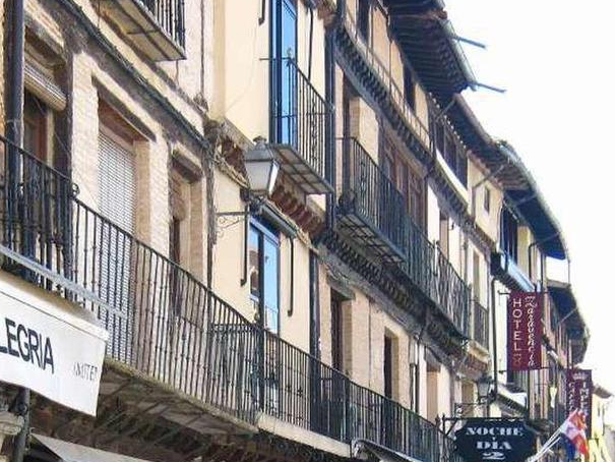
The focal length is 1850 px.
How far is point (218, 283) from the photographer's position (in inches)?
719

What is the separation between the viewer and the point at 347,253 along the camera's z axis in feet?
80.1

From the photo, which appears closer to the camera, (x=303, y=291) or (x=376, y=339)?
(x=303, y=291)

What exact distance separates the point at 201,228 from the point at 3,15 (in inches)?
211

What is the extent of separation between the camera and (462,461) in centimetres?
3174

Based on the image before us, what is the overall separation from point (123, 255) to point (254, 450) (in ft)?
17.2

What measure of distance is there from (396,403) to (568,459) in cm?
2696

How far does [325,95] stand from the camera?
76.8 ft

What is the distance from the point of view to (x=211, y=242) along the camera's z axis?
18050 mm

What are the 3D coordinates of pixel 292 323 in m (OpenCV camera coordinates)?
(-0.18, 1.07, 21.49)

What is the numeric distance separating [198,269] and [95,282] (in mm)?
4388

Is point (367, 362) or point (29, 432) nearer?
point (29, 432)

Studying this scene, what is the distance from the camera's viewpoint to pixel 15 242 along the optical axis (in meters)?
11.6

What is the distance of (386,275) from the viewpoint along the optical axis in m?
26.6

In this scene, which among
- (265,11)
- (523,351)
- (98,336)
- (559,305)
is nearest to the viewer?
(98,336)

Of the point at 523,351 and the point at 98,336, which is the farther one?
the point at 523,351

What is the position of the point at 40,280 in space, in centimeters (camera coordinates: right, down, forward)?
(-172, 32, 1188)

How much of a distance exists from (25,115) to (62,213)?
1.65 meters

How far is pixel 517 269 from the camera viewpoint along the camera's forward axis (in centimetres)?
4247

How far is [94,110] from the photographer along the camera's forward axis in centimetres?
1475

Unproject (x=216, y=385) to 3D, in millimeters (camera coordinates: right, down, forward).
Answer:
(-786, 1324, 15885)

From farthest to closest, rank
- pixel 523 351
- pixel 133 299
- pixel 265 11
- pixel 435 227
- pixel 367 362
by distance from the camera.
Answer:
1. pixel 523 351
2. pixel 435 227
3. pixel 367 362
4. pixel 265 11
5. pixel 133 299

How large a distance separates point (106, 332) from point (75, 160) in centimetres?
323
